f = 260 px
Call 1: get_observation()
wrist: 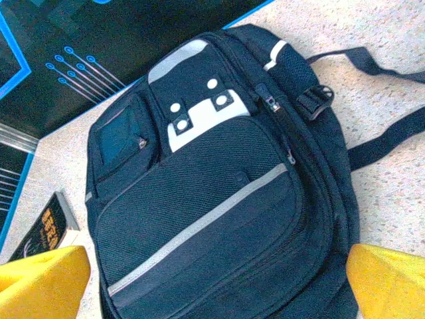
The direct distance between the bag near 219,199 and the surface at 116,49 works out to 44.5 cm.
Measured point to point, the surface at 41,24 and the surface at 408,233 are 64.2 cm apart.
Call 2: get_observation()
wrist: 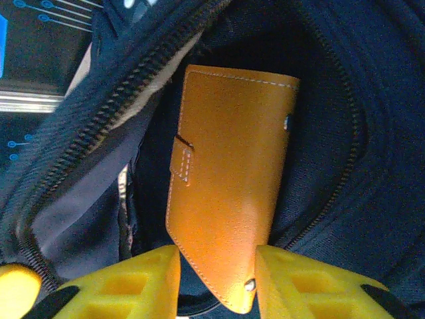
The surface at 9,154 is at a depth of 67.7 cm.
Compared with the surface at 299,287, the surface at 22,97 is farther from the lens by 63.4 cm.
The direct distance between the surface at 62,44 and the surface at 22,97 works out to 24.9 cm.
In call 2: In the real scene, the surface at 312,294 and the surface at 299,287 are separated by 1.1 cm, point to point.
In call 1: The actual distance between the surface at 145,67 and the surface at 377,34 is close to 44.4 cm.
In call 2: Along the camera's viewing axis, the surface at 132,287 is 7.2 cm out.
